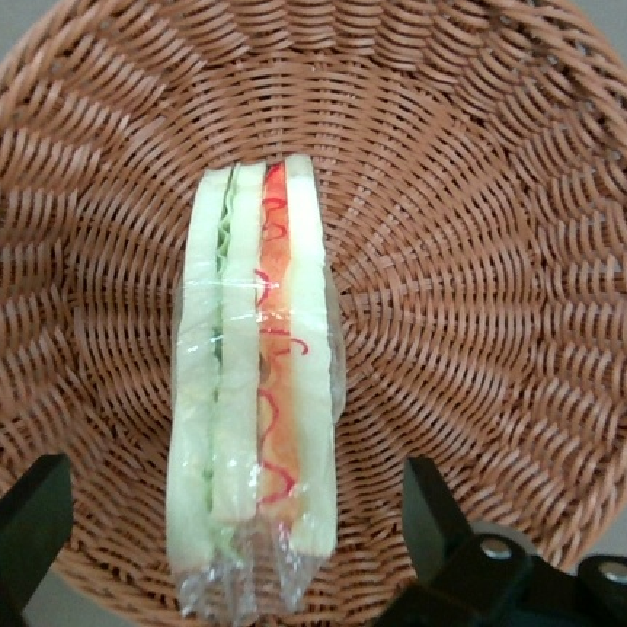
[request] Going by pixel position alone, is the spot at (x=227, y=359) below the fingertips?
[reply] No.
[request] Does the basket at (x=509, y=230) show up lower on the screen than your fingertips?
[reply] No.
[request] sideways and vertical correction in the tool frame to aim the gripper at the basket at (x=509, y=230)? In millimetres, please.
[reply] The gripper should go 114 millimetres to the right and 61 millimetres up.
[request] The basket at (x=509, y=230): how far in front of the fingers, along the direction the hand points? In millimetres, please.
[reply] Still 99 millimetres.
